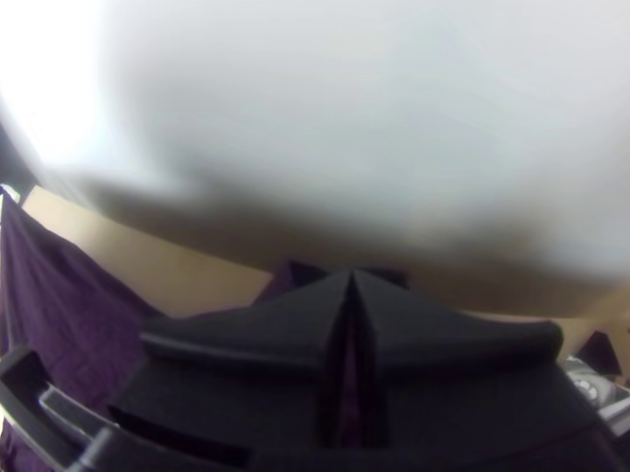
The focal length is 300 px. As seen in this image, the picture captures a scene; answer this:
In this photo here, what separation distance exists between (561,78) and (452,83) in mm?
95

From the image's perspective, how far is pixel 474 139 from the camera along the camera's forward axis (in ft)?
0.736

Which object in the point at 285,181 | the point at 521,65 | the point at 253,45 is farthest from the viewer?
the point at 285,181

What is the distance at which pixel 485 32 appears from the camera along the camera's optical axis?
0.490ft

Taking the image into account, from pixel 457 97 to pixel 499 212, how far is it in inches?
6.10

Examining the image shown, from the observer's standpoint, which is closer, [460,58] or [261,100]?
[460,58]

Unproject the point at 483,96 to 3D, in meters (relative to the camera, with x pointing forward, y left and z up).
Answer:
(0.191, -0.131, 0.108)

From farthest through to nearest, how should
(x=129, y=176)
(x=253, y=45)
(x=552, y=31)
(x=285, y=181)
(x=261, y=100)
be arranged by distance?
(x=129, y=176)
(x=285, y=181)
(x=261, y=100)
(x=253, y=45)
(x=552, y=31)

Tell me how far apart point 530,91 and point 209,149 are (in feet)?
1.114

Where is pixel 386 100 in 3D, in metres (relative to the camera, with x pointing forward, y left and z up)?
(0.221, -0.056, 0.110)

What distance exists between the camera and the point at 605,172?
193 mm

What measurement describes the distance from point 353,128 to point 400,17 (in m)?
0.109

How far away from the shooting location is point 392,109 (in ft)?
0.745

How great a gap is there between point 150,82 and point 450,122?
315mm

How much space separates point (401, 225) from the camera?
0.352 meters

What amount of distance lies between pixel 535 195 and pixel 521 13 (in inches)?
7.56

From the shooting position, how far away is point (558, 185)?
230 millimetres

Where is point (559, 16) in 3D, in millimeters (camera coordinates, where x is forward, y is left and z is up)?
(112, -167, 150)

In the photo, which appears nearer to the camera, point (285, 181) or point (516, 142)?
point (516, 142)

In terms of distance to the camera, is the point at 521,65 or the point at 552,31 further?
the point at 521,65

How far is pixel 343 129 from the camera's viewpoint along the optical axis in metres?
0.258

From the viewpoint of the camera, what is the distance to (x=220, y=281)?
343 millimetres

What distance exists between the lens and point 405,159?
26.6cm
